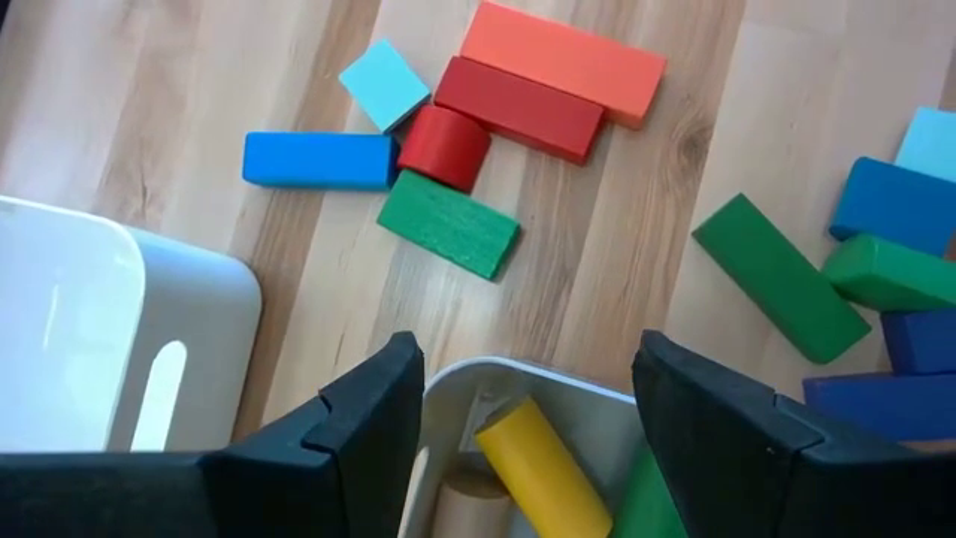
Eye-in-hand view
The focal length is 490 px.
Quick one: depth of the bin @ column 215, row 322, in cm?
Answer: 20.6 cm
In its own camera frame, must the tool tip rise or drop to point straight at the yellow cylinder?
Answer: down
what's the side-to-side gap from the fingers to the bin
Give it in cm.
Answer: 12.5 cm left
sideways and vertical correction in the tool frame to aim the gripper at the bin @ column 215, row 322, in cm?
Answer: 12.5 cm left, then 3.4 cm down
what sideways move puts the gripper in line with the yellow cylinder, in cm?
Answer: 1.3 cm right
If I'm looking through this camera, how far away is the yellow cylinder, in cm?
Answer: 18.9 cm
